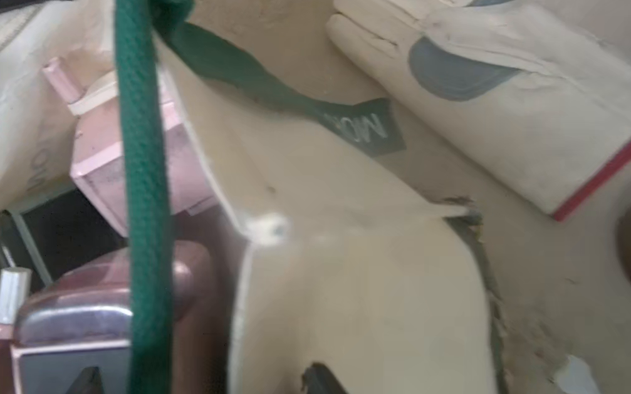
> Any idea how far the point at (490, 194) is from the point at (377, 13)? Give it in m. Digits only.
0.170
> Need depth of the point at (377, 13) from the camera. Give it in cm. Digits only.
39.0
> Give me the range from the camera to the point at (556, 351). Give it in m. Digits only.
0.303
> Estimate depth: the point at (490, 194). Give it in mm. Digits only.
338
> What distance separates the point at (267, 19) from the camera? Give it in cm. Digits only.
41.3
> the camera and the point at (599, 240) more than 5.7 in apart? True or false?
true
